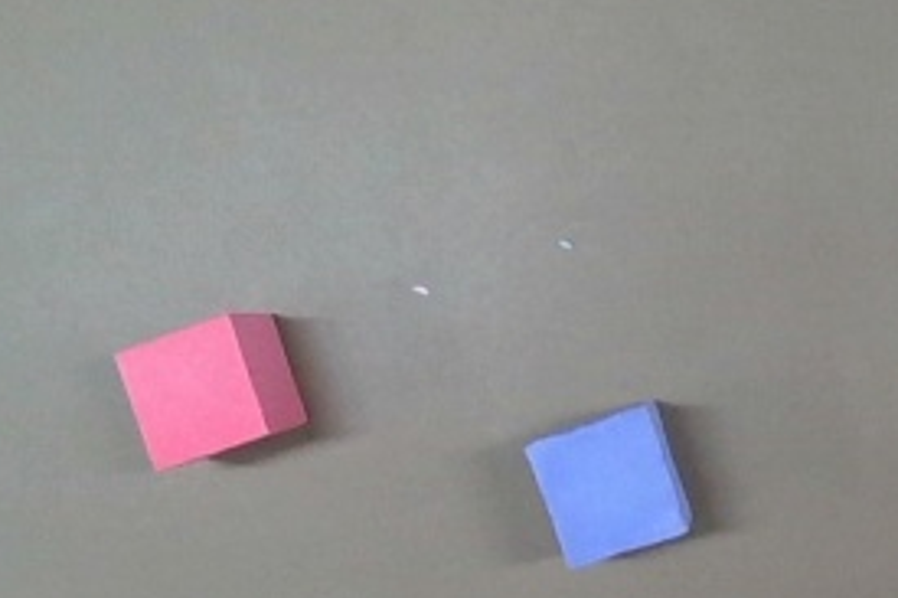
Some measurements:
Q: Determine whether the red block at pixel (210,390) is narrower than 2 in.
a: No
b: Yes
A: a: No
